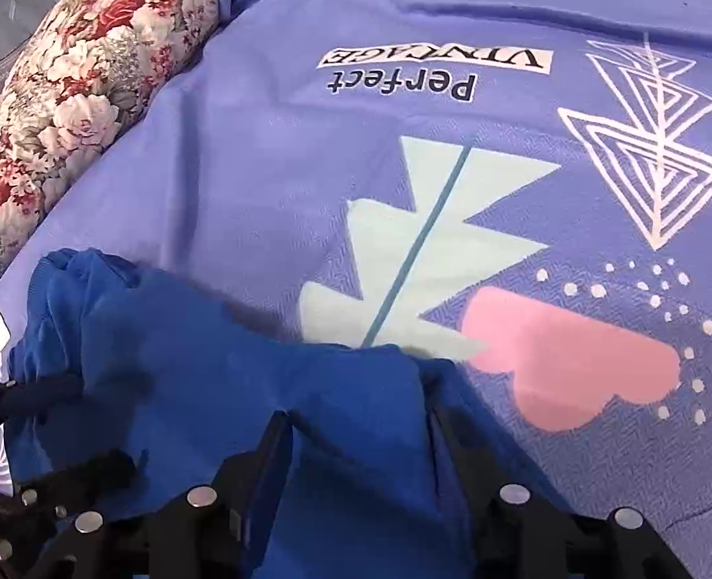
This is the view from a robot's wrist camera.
Query: Next: the floral pillow at 63,96 or point 668,462, which is closer to the camera?
Result: point 668,462
Query: What distance is point 318,501 from the camera at (inches)?
Result: 4.5 inches
Query: Is point 434,531 nearer than 7 inches to the camera or not? Write 1 for yes and 0 for no.
Result: 1
Query: For this image, determine the depth of point 663,340. In inches, please.
Result: 4.6 inches
